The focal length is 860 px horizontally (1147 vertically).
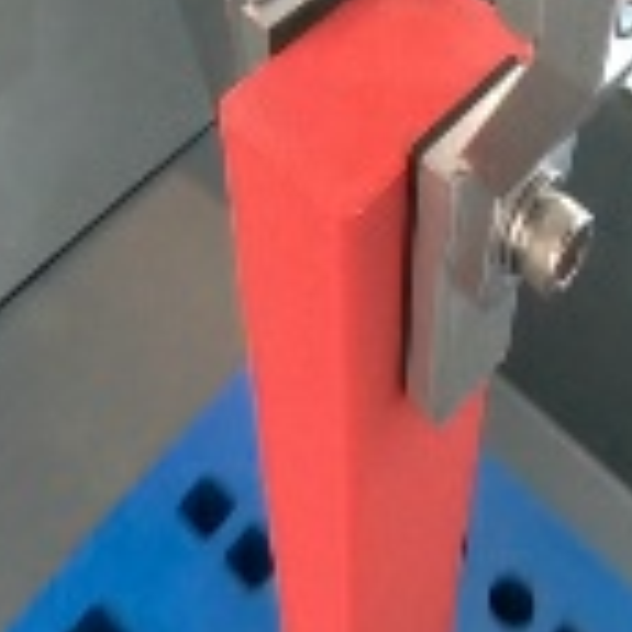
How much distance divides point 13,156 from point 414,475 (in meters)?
0.460

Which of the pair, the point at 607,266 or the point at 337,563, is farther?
the point at 607,266

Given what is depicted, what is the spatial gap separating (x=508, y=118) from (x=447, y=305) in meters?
0.024

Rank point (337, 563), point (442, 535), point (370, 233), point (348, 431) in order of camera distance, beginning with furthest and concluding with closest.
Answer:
point (442, 535)
point (337, 563)
point (348, 431)
point (370, 233)

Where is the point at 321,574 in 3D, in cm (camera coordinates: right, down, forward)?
(0.1, 4.0, 17.4)

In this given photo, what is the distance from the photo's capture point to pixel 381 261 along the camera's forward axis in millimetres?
125

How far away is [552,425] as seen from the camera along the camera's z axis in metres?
0.507

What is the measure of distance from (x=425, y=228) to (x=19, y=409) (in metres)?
0.442

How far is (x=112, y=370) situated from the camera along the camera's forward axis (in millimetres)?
530

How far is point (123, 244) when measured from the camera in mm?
583

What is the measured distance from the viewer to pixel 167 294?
56.0 centimetres

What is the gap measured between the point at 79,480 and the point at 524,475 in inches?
10.10

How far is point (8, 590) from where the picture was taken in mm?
456

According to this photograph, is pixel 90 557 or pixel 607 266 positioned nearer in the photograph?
pixel 90 557

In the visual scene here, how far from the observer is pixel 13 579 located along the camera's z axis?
0.459 m

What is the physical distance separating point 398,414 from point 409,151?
0.143 feet

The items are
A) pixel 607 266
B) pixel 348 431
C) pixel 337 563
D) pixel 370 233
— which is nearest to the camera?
pixel 370 233

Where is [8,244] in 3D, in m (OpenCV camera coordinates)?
(-0.195, -0.033, 0.557)

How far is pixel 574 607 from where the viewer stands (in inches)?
15.51

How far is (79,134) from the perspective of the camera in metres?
0.586

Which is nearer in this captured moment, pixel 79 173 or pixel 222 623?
pixel 222 623

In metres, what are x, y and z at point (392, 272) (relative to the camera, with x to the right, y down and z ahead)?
(0.012, -0.005, 0.129)

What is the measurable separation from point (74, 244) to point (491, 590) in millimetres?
331
